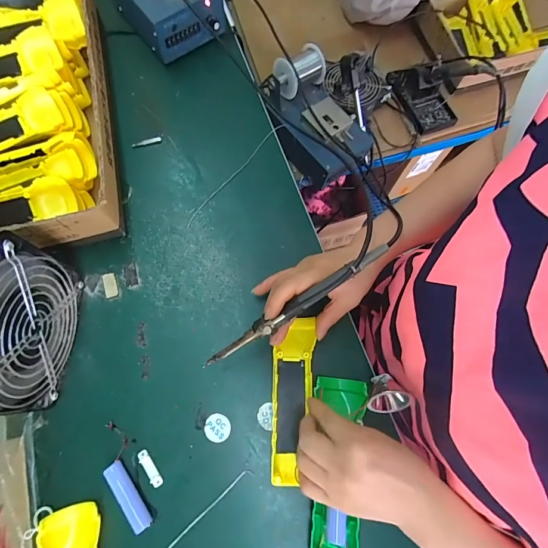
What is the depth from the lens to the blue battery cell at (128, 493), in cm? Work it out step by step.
Opposite edges: (110, 465), (145, 530)
Actual span across the line of sight: about 7.3 cm
Apparent span = sqrt((145 - 110)^2 + (530 - 465)^2) = 74 px
Focal length: about 340 px
Depth = focal length * actual span / apparent span = 340 * 7.3 / 74 = 33.5 cm
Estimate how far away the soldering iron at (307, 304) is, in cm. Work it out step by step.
Opposite edges: (207, 364), (388, 248)
Actual span across the line of sight: about 20.2 cm
Apparent span = sqrt((388 - 207)^2 + (364 - 248)^2) = 215 px
Depth = focal length * actual span / apparent span = 340 * 20.2 / 215 = 31.9 cm
